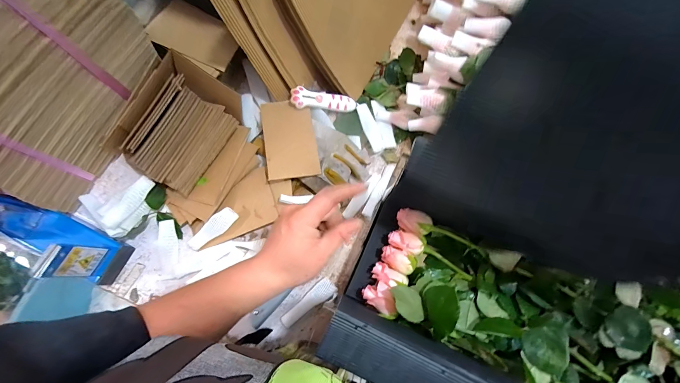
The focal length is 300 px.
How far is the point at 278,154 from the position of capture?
0.460 m

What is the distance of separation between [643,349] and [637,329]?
0.023 meters

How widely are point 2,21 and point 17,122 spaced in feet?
0.371

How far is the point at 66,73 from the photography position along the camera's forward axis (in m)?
0.380

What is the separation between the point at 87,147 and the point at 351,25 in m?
0.459

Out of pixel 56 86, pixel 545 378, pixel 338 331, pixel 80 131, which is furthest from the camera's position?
pixel 80 131

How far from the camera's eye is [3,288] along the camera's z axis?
1.369m

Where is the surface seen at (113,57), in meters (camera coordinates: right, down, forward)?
(-0.322, -0.190, 0.425)

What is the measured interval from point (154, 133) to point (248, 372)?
412mm

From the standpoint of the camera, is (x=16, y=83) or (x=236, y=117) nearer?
(x=16, y=83)

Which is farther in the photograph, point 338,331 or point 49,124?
point 49,124

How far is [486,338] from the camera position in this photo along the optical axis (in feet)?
1.169

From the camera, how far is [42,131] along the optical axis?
15.26 inches

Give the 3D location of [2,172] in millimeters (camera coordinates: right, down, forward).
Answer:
(-418, -23, 370)

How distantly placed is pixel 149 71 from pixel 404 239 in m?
0.454

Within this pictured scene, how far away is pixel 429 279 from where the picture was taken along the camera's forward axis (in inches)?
14.17

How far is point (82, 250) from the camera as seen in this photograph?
38.3 centimetres

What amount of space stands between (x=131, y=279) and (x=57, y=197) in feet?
0.541

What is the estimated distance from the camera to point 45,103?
0.376m

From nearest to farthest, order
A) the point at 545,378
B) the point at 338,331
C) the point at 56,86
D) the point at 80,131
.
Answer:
the point at 338,331 → the point at 545,378 → the point at 56,86 → the point at 80,131

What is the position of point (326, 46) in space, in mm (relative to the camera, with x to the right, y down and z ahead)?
(-21, -229, 472)

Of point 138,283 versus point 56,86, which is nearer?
point 56,86

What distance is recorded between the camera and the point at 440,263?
15.45 inches
